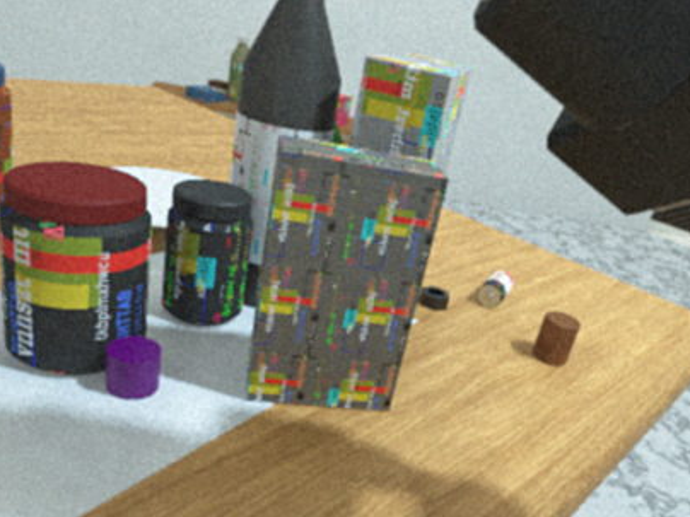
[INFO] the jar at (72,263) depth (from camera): 0.364 m
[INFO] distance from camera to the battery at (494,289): 0.611 m
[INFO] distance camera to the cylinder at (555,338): 0.520 m
